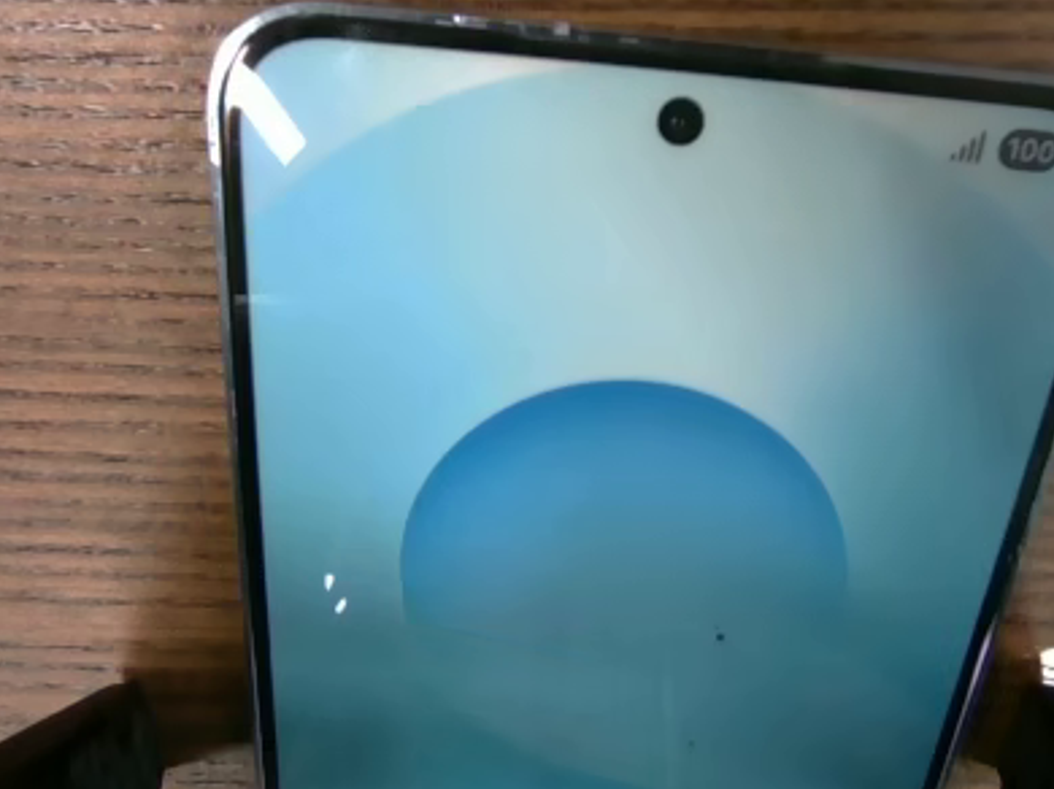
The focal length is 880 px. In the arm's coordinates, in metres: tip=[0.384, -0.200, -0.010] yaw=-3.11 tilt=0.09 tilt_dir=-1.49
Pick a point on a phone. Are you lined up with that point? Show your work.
Phone: at (663, 287)
Spot straight below the gripper: (582, 731)
Error right in the picture ≈ 0.007 m
Error up in the picture ≈ 0.050 m
Picture right, in the arm's axes = (cos(yaw), sin(yaw)) = (cos(-3.11), sin(-3.11)) = (-1.000, -0.032)
Picture up, in the arm's axes = (-sin(yaw), cos(yaw)) = (0.032, -1.000)
Move = error right × picture right + error up × picture up = 0.007 × (-1.000, -0.032) + 0.050 × (0.032, -1.000) = (-0.005, -0.050) m
Target = tip + move = (0.384, -0.200) + (-0.005, -0.050) = (0.379, -0.250) m
Length of the move = √((-0.005)² + (-0.050)²) = 0.050 m
Lined up (within 0.02 m)? 0.050 ≥ 0.02, so no
